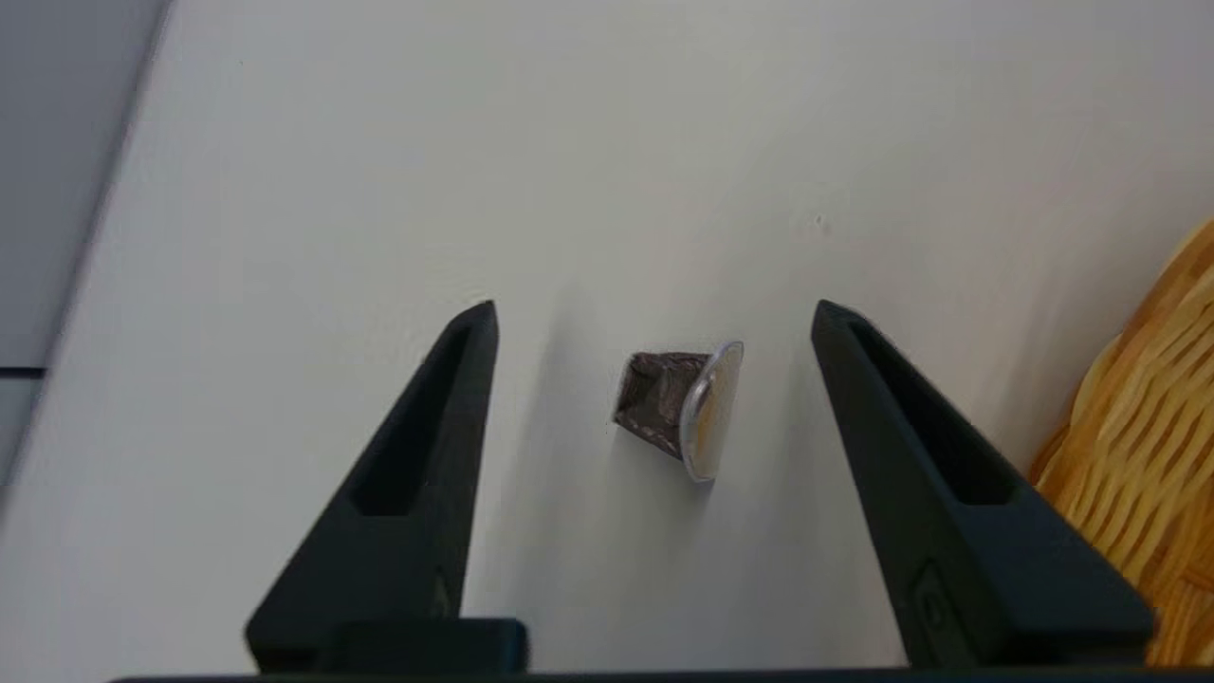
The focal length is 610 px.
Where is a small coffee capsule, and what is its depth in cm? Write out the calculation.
Pixel: (678, 409)
Opposite edges: (619, 388), (729, 413)
Apparent span = sqrt((729 - 619)^2 + (413 - 388)^2) = 113 px
Real span: about 3.0 cm
Depth = focal length * real span / apparent span = 610 * 3.0 / 113 = 16.2 cm
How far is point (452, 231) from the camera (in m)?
0.190
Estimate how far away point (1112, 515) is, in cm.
12.6
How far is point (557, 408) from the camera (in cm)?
18.0
